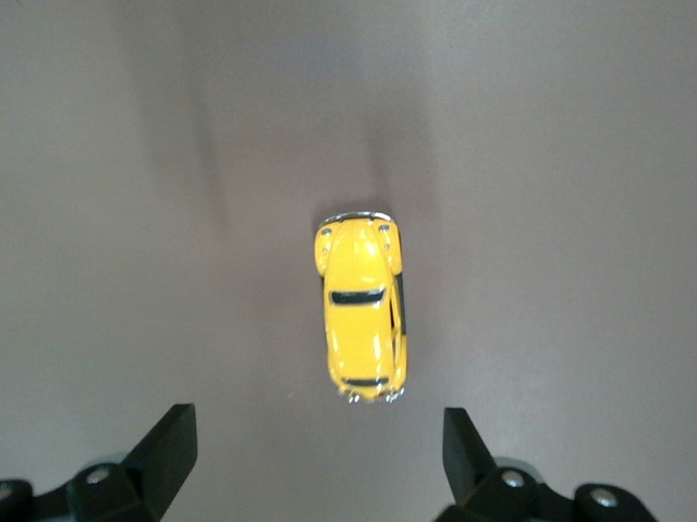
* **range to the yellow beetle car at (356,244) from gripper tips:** 3 in
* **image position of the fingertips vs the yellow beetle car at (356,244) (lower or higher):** lower
